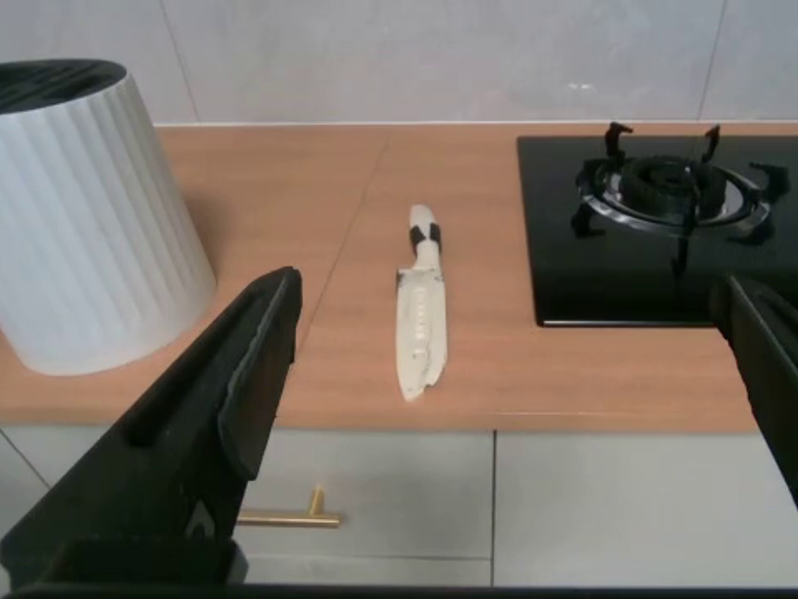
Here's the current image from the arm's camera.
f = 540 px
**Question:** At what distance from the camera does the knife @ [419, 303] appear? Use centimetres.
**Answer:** approx. 43.2 centimetres

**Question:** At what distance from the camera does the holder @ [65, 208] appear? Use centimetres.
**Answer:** approx. 35.6 centimetres

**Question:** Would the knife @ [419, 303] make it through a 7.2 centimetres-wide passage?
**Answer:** yes

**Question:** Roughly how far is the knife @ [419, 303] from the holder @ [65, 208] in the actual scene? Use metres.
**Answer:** approx. 0.249 metres

